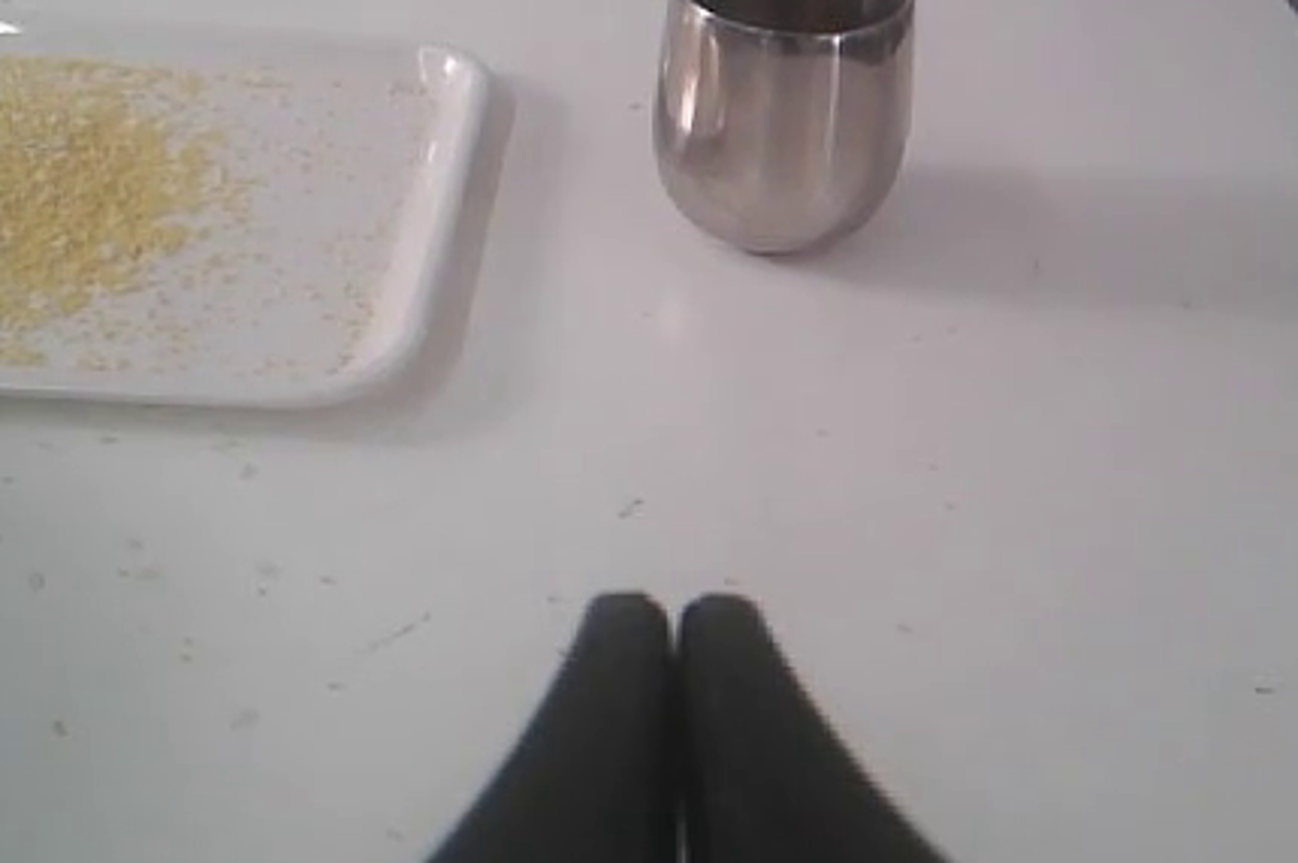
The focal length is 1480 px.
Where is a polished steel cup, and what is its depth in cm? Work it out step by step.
Pixel: (804, 134)
Endpoints: (658, 82), (907, 107)
Span in pixels = sqrt((907 - 658)^2 + (107 - 82)^2) = 250 px
Real span ≈ 7.2 cm
Distance from the camera = focal length * real span / span in pixels = 1480 * 7.2 / 250 = 42.6 cm
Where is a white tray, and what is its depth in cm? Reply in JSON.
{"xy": [294, 303], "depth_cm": 42.0}
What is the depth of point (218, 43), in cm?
54.1
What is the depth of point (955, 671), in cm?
32.6
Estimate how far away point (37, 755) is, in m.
0.298
